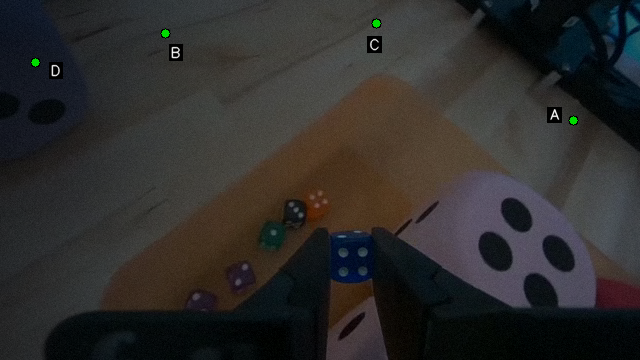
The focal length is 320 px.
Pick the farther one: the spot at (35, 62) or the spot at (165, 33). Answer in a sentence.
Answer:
Of the spot at (35, 62) and the spot at (165, 33), the one with the larger depth is the spot at (165, 33).
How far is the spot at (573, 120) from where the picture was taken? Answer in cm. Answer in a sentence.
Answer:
The distance from the camera to the spot at (573, 120) is 34.4 cm.
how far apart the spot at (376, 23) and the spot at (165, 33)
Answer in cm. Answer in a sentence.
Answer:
A string stretched from the spot at (376, 23) to the spot at (165, 33) would measure 19.6 cm.
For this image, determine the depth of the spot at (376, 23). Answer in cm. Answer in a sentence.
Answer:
The z-distance from the camera to the spot at (376, 23) is 32.3 cm.
